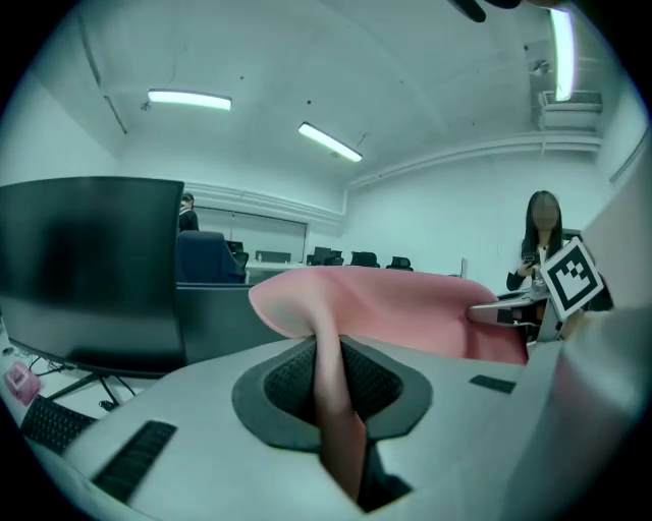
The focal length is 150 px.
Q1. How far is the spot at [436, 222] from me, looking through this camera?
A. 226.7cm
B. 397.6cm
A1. A.

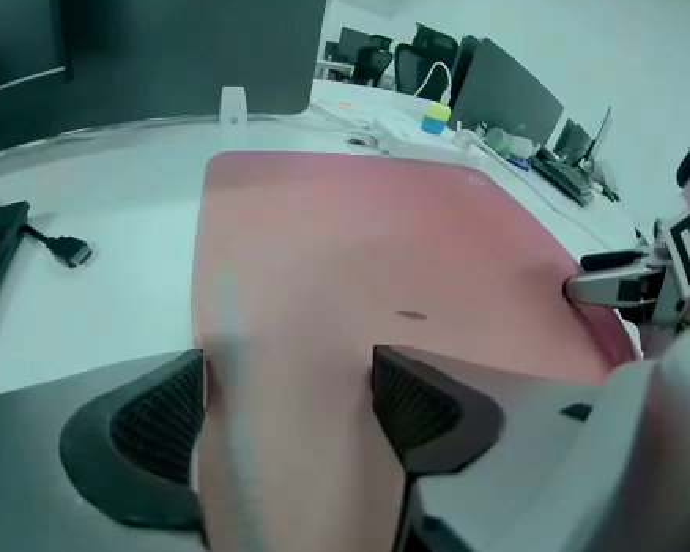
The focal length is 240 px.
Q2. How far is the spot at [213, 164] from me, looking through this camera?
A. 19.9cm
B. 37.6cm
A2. A.

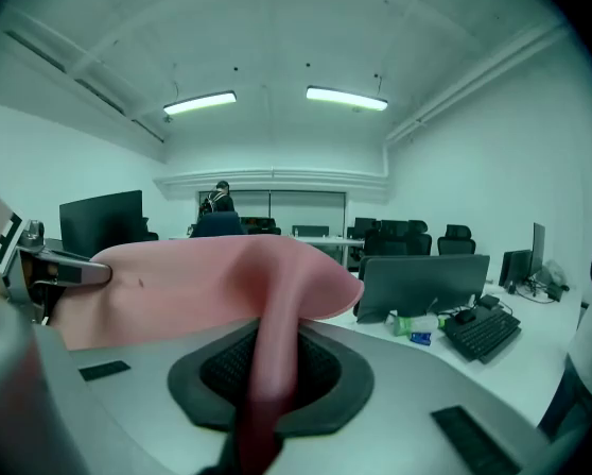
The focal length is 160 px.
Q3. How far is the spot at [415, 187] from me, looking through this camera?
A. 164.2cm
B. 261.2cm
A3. B.

